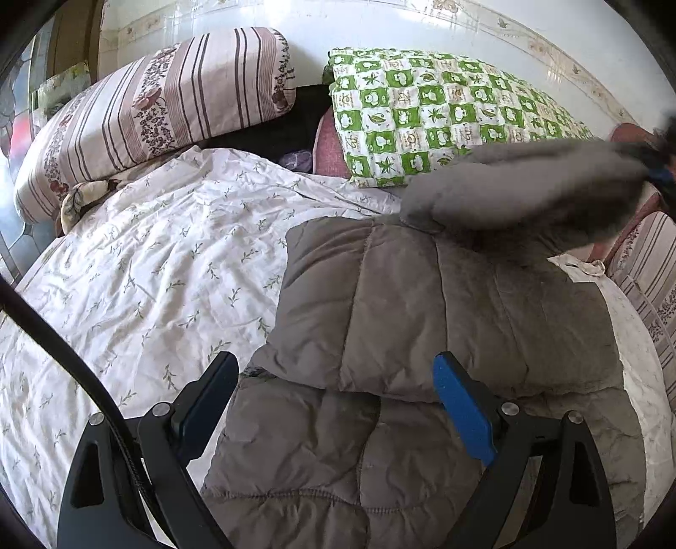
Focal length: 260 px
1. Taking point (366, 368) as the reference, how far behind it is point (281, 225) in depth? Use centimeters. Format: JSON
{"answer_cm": 20.8}
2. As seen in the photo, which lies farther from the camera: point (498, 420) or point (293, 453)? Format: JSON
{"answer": "point (293, 453)"}
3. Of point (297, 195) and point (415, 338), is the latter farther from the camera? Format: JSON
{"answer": false}
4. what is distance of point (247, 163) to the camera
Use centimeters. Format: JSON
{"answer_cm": 41.2}
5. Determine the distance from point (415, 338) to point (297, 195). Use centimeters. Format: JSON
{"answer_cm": 32.7}
